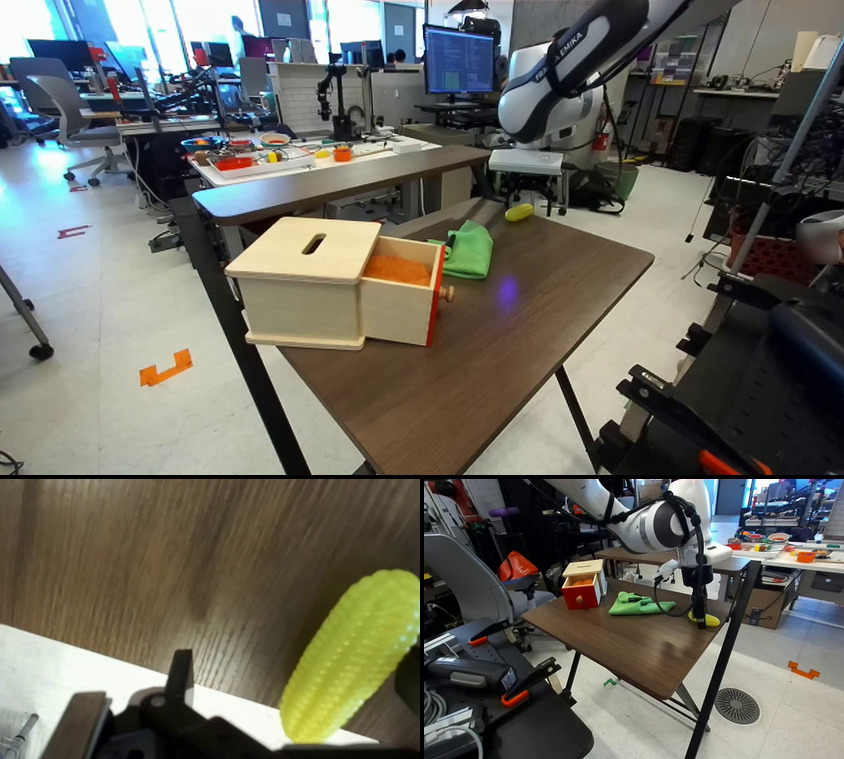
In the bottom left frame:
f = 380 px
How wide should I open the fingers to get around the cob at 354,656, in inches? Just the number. 1.3
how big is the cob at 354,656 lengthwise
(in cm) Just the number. 8.7
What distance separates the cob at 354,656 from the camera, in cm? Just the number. 14.7
